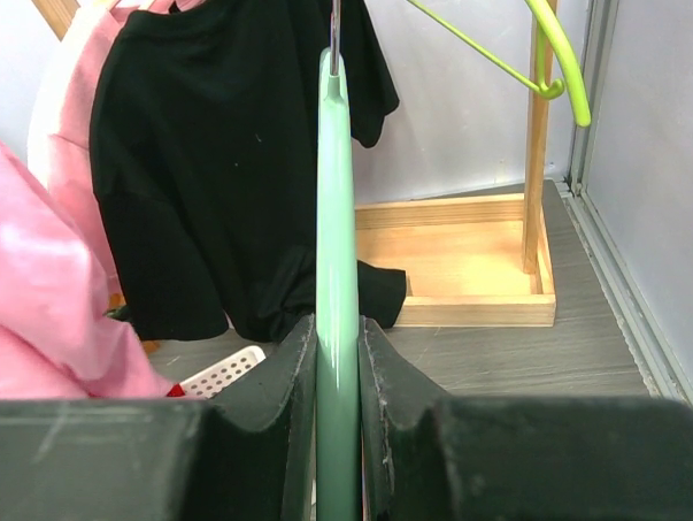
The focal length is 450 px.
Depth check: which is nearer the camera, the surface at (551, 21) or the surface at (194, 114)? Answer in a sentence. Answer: Of the surface at (551, 21) and the surface at (194, 114), nearest the camera position is the surface at (551, 21).
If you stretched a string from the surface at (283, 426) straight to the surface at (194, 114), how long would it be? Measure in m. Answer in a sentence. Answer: As the crow flies, the surface at (283, 426) to the surface at (194, 114) is 0.462 m.
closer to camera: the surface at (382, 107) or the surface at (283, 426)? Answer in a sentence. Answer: Depth-wise, of the surface at (382, 107) and the surface at (283, 426), the nearer is the surface at (283, 426).
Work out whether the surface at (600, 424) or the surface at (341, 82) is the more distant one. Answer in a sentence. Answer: Ranking the surface at (600, 424) and the surface at (341, 82) by depth, the farther comes out as the surface at (341, 82).
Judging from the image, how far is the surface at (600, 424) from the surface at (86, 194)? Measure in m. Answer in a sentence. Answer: The Euclidean distance from the surface at (600, 424) to the surface at (86, 194) measures 0.492 m.
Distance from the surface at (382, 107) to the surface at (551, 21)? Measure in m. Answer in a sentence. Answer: The direct distance between the surface at (551, 21) and the surface at (382, 107) works out to 0.425 m.
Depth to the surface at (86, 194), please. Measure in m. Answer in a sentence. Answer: The camera sees the surface at (86, 194) at a depth of 0.436 m.
